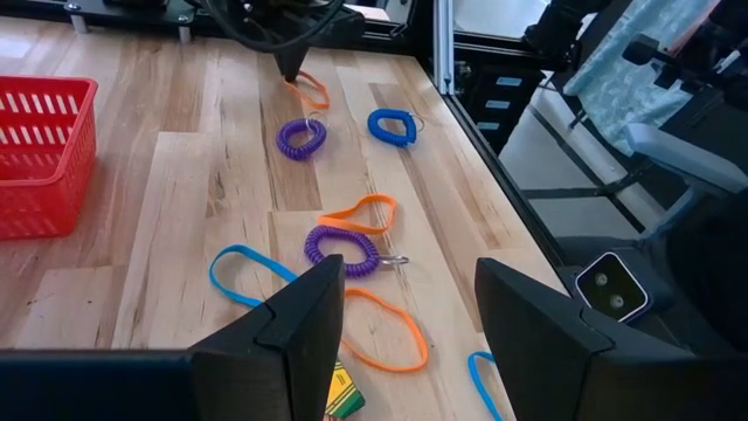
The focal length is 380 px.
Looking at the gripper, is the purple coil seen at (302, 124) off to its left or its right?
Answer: left
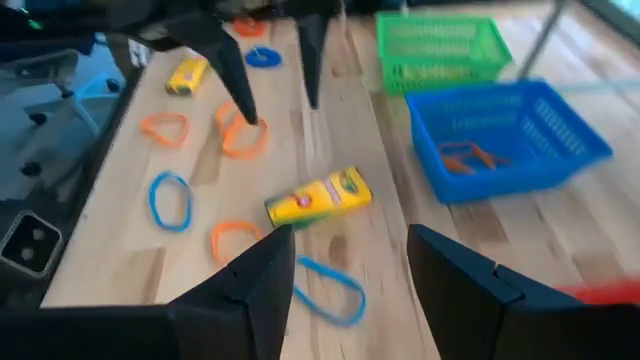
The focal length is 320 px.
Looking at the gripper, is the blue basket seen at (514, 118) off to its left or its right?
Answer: right
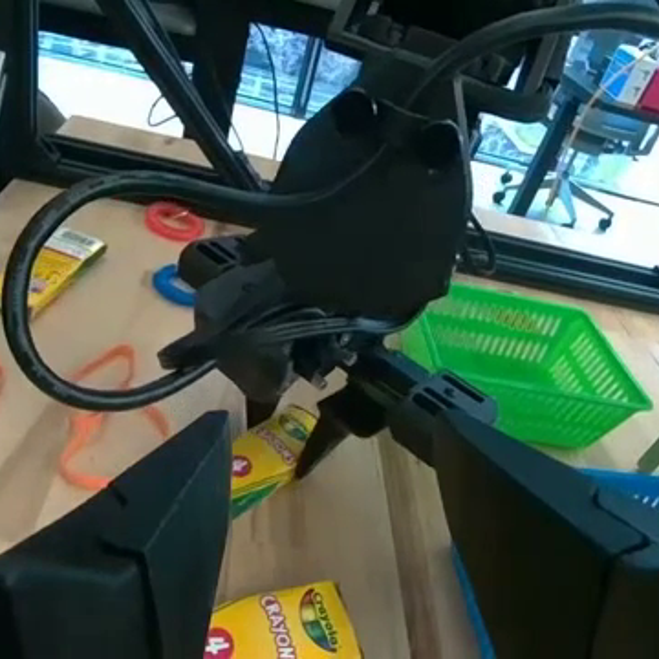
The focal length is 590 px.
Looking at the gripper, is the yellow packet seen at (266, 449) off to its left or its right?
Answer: left
